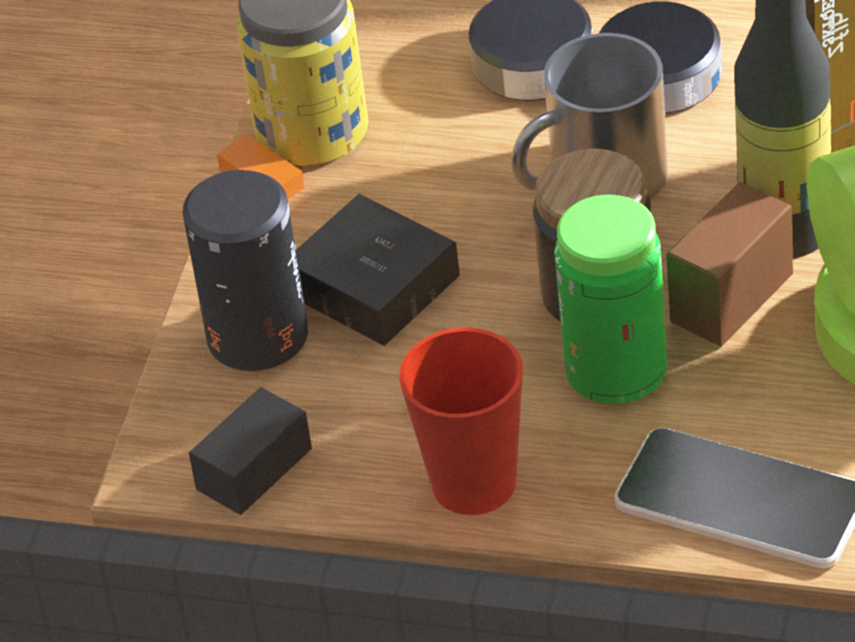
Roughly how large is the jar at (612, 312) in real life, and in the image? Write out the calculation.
True span ≈ 13.6 cm
Opposite edges: (603, 195), (619, 403)
Span in the image = √((619 - 603)² + (403 - 195)²) = 209 px
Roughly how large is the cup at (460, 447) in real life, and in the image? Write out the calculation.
True span ≈ 11.6 cm
Opposite edges: (460, 328), (460, 513)
Span in the image = 513 - 328 = 185 px
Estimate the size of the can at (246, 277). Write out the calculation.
True span ≈ 13.3 cm
Opposite edges: (229, 170), (262, 370)
Span in the image = √((262 - 229)² + (370 - 170)²) = 203 px
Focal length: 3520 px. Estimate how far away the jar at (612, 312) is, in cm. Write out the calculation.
Depth = focal length × true span / span in the image = 3520 × 13.6 / 209 = 229.1 cm
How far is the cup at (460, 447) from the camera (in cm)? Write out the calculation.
Depth = focal length × true span / span in the image = 3520 × 11.6 / 185 = 220.7 cm
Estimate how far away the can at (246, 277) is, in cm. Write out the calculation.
Depth = focal length × true span / span in the image = 3520 × 13.3 / 203 = 230.6 cm
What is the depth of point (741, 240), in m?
2.21
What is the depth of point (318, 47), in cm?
231.3
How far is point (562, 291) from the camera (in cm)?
215.6
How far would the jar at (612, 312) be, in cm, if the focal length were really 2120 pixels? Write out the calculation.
Depth = focal length × true span / span in the image = 2120 × 13.6 / 209 = 138.0 cm
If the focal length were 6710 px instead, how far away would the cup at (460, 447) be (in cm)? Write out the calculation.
Depth = focal length × true span / span in the image = 6710 × 11.6 / 185 = 420.7 cm
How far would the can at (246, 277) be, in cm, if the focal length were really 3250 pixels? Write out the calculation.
Depth = focal length × true span / span in the image = 3250 × 13.3 / 203 = 212.9 cm
